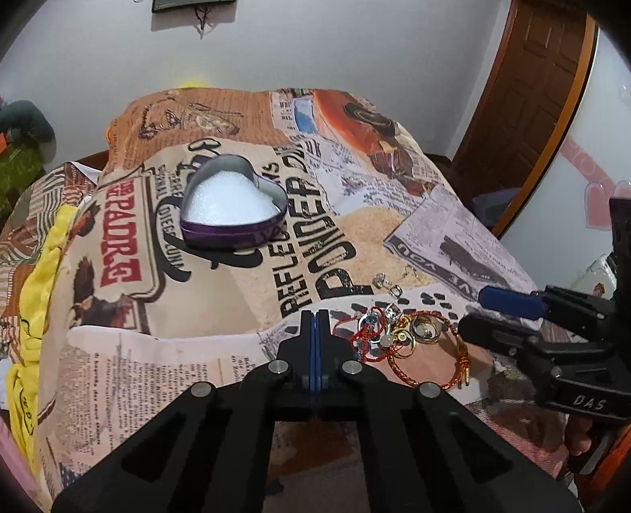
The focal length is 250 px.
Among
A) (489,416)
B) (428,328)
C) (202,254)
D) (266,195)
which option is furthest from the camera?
(266,195)

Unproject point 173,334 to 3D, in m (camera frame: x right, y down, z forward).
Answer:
(-0.097, 0.053, 0.143)

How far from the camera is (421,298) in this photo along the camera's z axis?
18.1cm

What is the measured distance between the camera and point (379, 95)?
4.407 ft

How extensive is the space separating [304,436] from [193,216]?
7.40 inches

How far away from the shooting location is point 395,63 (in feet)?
3.82

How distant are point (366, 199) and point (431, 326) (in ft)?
0.53

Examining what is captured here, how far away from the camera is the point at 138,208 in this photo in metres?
0.21

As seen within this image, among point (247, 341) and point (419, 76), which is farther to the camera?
point (419, 76)

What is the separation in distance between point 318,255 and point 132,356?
0.17 m

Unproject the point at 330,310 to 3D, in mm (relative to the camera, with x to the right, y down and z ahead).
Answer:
(10, 35, 155)

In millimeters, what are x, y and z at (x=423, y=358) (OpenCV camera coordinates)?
(68, 65, 138)

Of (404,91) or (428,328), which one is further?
(404,91)

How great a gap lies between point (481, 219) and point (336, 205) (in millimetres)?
1568

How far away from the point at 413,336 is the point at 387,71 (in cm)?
165.9

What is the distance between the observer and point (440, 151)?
6.262 ft

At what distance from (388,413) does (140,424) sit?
13.4cm

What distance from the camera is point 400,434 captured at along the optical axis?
1.91 inches

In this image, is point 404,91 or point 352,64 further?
point 404,91

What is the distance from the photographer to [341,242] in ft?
0.69

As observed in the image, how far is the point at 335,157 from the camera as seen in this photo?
40.3cm

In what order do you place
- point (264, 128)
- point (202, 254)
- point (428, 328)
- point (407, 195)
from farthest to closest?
point (264, 128), point (407, 195), point (202, 254), point (428, 328)

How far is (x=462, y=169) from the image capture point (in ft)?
5.89
